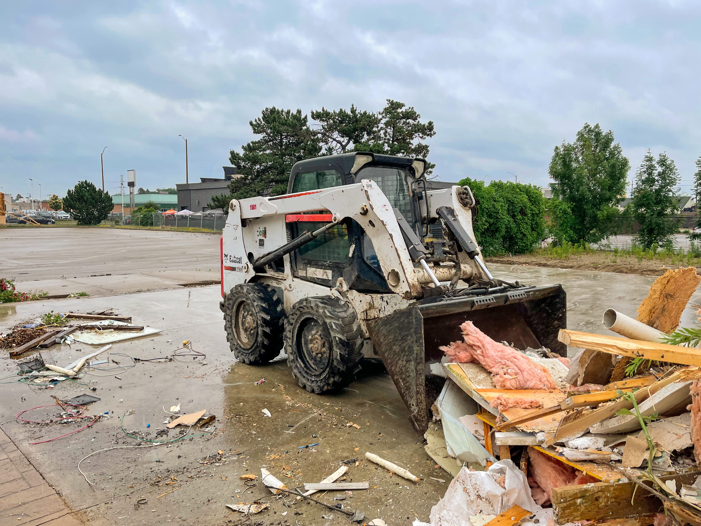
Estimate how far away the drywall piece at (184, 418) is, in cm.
492.2
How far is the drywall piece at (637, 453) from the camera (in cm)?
276.8
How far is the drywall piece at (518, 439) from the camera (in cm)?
335.0
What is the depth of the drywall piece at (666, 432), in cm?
275.4
